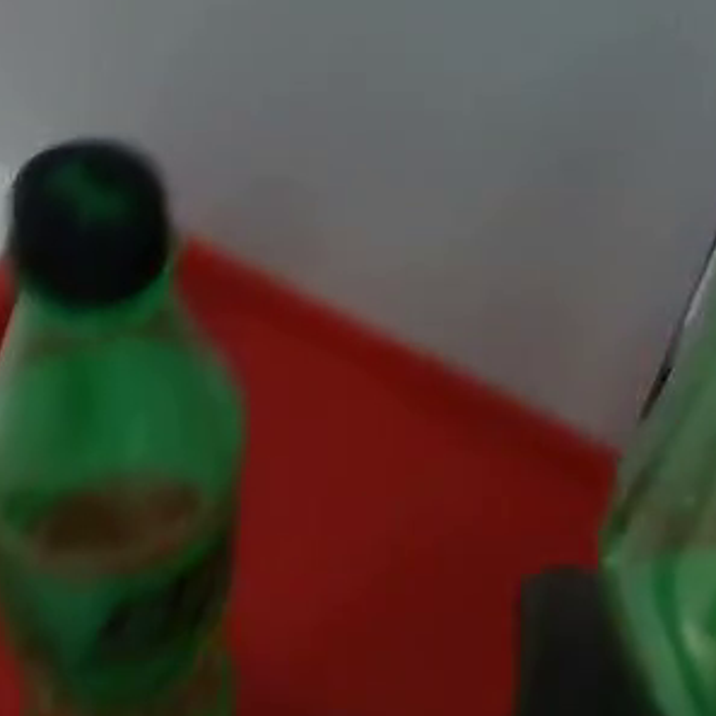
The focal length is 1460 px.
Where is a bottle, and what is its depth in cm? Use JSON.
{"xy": [102, 444], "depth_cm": 30.4}
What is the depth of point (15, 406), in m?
0.315
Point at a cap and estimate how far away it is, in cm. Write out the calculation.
Location: (90, 237)
Edge pixels: (90, 141), (90, 304)
Size in the image = 304 - 141 = 163 px
Actual size: about 3.0 cm
Distance = focal length * actual size / size in the image = 1460 * 3.0 / 163 = 26.9 cm
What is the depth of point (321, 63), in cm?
45.3
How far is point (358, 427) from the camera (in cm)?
52.1
